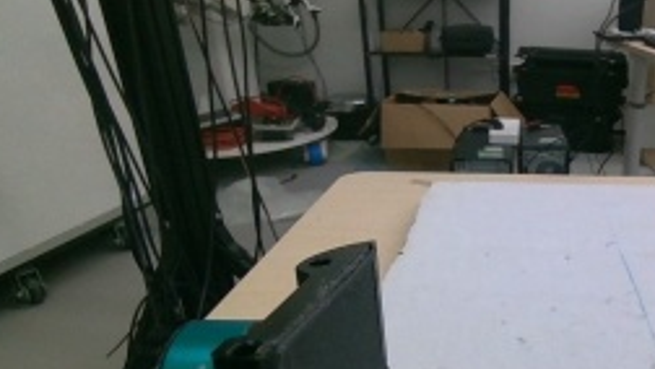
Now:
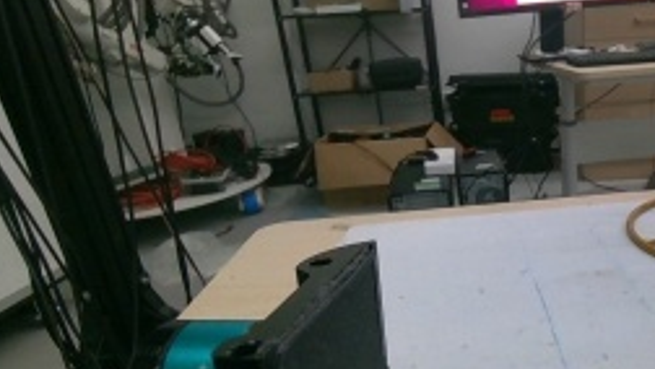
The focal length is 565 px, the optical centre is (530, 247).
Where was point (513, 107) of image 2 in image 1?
[580, 85]
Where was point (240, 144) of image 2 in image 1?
[310, 96]
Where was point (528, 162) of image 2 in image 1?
[590, 142]
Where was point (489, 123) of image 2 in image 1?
[554, 98]
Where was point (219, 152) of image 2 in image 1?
[290, 101]
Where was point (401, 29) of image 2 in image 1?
out of view
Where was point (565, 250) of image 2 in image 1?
[650, 228]
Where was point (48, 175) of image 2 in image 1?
[142, 107]
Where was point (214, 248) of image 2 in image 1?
[279, 194]
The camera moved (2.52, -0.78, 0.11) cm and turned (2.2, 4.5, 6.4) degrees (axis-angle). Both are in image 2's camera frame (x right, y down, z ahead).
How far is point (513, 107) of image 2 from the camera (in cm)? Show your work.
Match in image 1: (580, 85)
Lens distortion: small
With the camera's turn undone = (580, 85) rotated by (-2.2, -4.5, -6.4) degrees = (518, 107)
Parallax in x = 518 - 513 = 5 px, too small to triangulate
Estimated depth: about 271.5 cm
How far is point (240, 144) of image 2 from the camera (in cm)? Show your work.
Match in image 1: (310, 96)
Lens distortion: small
With the camera's turn undone = (310, 96) rotated by (-2.2, -4.5, -6.4) degrees = (245, 143)
Parallax in x = 245 - 240 = 5 px, too small to triangulate
Estimated depth: about 284.6 cm
